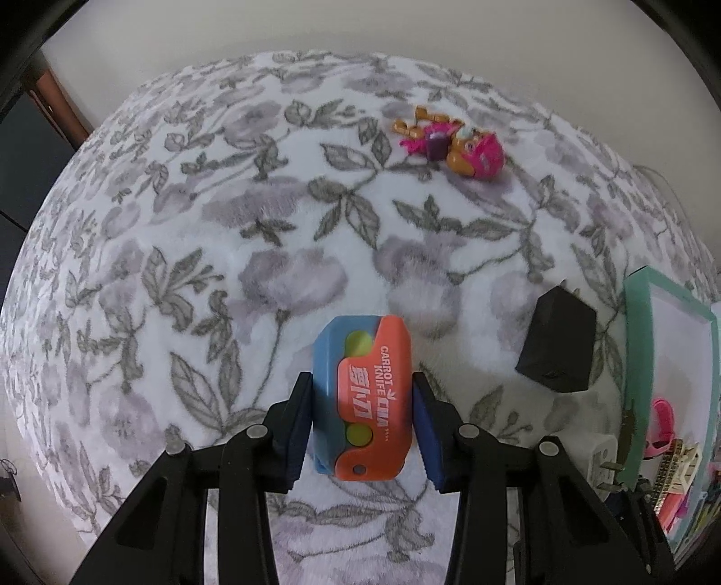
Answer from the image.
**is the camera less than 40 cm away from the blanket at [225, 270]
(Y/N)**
Y

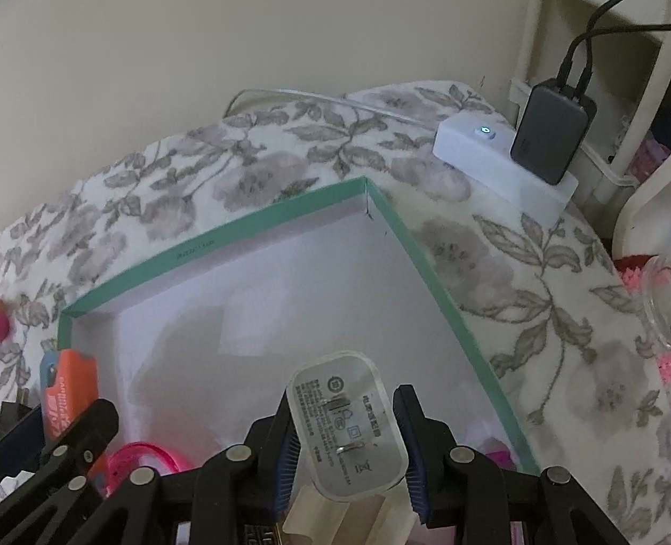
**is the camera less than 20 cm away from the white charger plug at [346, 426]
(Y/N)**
Y

